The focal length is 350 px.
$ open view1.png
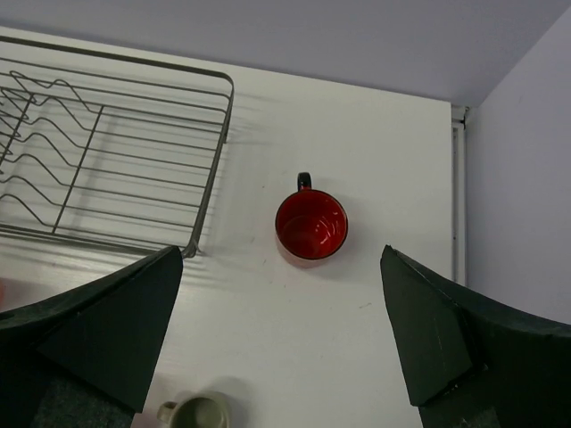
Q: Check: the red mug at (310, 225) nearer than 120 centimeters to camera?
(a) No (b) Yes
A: (b) Yes
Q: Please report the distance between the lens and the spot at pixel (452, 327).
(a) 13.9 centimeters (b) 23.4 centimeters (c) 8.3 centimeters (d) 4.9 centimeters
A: (c) 8.3 centimeters
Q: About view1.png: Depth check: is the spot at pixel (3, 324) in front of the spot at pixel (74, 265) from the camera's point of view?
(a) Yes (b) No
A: (a) Yes
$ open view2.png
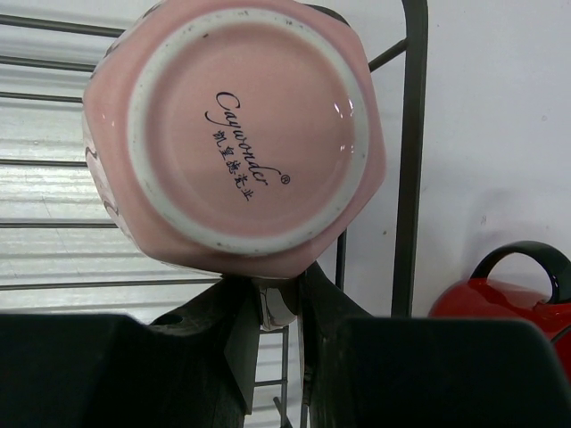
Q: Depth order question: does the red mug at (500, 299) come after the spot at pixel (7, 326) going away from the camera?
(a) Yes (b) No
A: (a) Yes
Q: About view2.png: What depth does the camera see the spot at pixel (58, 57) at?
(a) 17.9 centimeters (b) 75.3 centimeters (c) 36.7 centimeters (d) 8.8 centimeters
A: (a) 17.9 centimeters
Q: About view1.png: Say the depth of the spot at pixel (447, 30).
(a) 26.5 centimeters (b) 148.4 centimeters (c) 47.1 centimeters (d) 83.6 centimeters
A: (c) 47.1 centimeters
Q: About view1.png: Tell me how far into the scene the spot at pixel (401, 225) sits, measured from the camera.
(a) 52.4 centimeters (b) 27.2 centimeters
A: (a) 52.4 centimeters
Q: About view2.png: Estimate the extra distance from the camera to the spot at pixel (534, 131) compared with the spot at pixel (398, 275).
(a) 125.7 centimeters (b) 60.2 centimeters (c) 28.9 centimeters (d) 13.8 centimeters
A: (d) 13.8 centimeters
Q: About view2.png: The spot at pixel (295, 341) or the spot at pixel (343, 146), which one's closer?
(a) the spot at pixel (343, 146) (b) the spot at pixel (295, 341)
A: (a) the spot at pixel (343, 146)
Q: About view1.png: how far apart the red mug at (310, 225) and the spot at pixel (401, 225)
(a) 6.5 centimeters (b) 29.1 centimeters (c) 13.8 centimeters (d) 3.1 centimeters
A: (c) 13.8 centimeters
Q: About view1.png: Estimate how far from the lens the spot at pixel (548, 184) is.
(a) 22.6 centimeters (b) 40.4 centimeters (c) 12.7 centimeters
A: (b) 40.4 centimeters
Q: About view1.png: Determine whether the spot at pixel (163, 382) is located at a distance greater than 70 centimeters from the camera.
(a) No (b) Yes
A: (a) No
